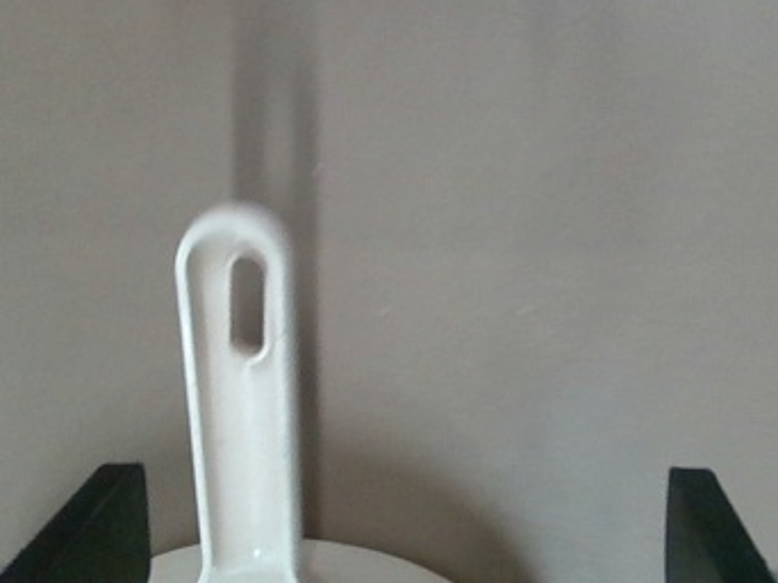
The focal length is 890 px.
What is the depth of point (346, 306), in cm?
32.9
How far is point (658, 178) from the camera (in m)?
0.322
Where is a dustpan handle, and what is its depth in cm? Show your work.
Position in the image: (239, 386)
Edges: (228, 206), (256, 567)
Span in pixels = sqrt((256 - 228)^2 + (567 - 206)^2) = 362 px
Actual span ≈ 12.6 cm
Depth = focal length * actual span / span in pixels = 890 * 12.6 / 362 = 31.0 cm
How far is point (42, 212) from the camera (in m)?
0.332
